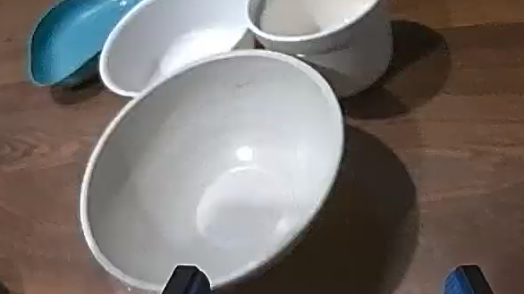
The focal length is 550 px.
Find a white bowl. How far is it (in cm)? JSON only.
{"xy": [217, 166], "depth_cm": 31.6}
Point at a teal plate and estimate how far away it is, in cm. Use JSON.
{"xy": [68, 37], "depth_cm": 47.0}
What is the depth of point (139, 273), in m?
0.242
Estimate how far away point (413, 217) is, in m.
0.278
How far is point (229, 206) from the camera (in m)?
0.304
